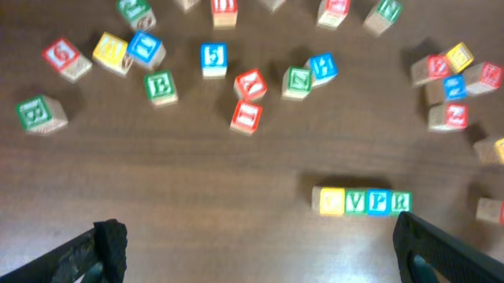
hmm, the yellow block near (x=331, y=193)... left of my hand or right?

right

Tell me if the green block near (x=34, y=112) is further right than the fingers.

no

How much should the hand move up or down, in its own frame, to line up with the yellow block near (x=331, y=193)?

12 centimetres down

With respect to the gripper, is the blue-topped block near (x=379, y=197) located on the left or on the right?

right

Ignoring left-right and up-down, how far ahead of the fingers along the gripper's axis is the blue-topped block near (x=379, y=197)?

19 centimetres

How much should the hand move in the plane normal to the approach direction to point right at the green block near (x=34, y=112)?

24 centimetres left, then 2 centimetres down

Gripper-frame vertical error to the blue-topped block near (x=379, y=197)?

13 centimetres down

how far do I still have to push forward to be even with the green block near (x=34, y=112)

19 centimetres

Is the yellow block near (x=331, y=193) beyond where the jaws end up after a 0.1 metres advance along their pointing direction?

yes

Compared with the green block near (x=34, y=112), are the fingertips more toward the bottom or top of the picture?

bottom

